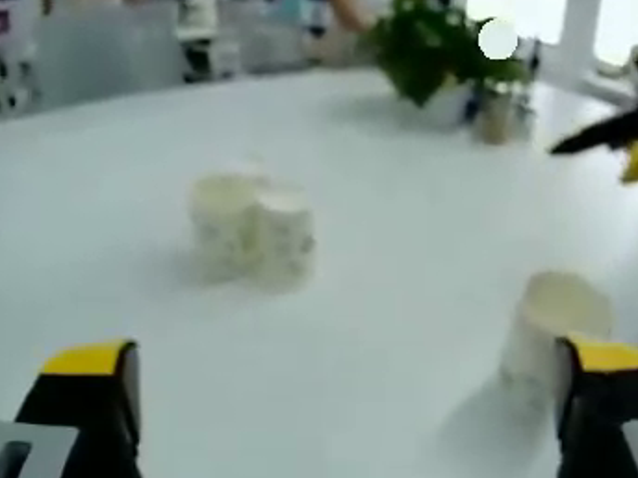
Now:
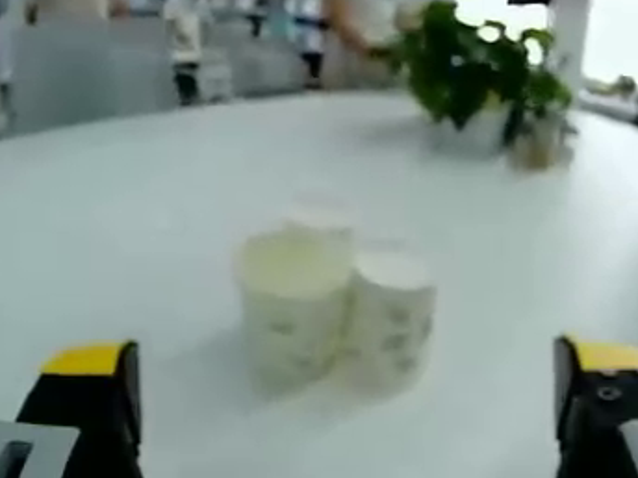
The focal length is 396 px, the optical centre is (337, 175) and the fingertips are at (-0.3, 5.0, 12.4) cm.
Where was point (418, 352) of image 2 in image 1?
[302, 260]
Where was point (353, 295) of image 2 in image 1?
[254, 215]
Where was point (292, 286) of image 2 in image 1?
[218, 207]
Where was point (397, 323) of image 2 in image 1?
[282, 235]
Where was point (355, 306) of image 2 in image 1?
[256, 222]
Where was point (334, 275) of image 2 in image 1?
[246, 202]
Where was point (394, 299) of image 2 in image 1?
[278, 218]
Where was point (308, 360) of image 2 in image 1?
[230, 259]
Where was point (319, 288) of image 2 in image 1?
[234, 208]
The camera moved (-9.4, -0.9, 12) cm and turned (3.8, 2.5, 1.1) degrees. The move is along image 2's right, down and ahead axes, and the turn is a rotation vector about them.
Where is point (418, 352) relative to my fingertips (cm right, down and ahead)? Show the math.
Match in image 1: (302, 260)
Lens distortion: large, but it mostly cancels out here
With the camera's turn undone = (302, 260) rotated by (-3.8, -2.5, -1.1) degrees = (286, 289)
Disparity in x = 286 − 418 = -132 px
Pixels from centre = 286 − 337 = -51 px
Depth = (focal length × move right − pixels from centre × move ahead) / disparity = (396 × (-9.4) − (-51) × 12) / (-132) = (-3722.4 − (-612)) / (-132) = -3110.4 / (-132) = 23.6 cm
Right of the camera ≈ 5.3 cm
Down from the camera ≈ 11.6 cm
Offset = (right, down, depth) − fingertips = (5.3, 11.6, 23.6) − (-0.3, 5.0, 12.4) = (5.6, 6.6, 11.2) cm
If I closed now, would that point be between the fingertips? no
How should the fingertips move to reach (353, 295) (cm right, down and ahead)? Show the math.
Match in image 1: (254, 215)
Lens distortion: small
With the camera's turn undone = (254, 215) rotated by (-3.8, -2.5, -1.1) degrees = (236, 244)
Disparity in x = 236 − 353 = -117 px
Pixels from centre = 236 − 337 = -101 px
Depth = (focal length × move right − pixels from centre × move ahead) / disparity = (396 × (-9.4) − (-101) × 12) / (-117) = (-3722.4 − (-1212)) / (-117) = -2510.4 / (-117) = 21.5 cm
Right of the camera ≈ 0.9 cm
Down from the camera ≈ 6.7 cm
Offset = (right, down, depth) − fingertips = (0.9, 6.7, 21.5) − (-0.3, 5.0, 12.4) = (1.2, 1.7, 9.1) cm
If I closed now, would that point be between the fingertips? no
